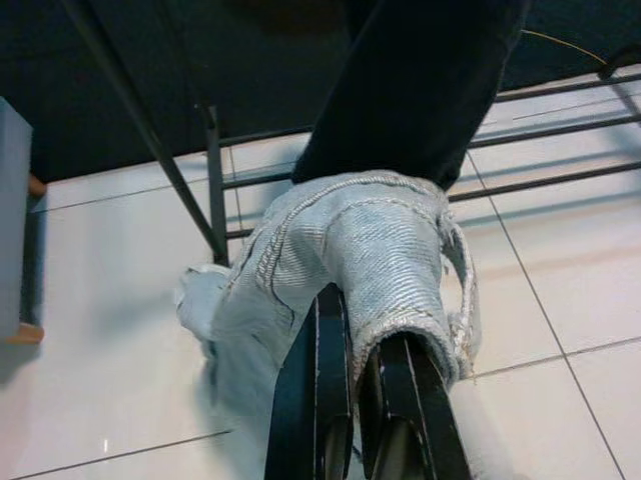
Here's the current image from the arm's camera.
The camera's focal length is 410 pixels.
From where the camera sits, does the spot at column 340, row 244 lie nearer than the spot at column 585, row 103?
yes

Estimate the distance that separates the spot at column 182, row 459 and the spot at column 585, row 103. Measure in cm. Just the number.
119

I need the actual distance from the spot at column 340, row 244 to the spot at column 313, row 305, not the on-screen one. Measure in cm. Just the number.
3

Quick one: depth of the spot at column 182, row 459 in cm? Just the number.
70

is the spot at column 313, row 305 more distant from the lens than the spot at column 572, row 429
no

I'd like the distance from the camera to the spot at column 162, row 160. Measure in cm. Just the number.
46

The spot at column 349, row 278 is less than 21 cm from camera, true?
yes

